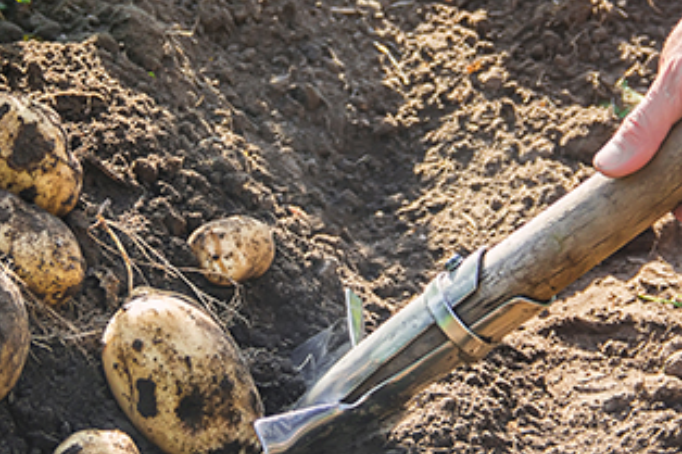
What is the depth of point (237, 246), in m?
2.535
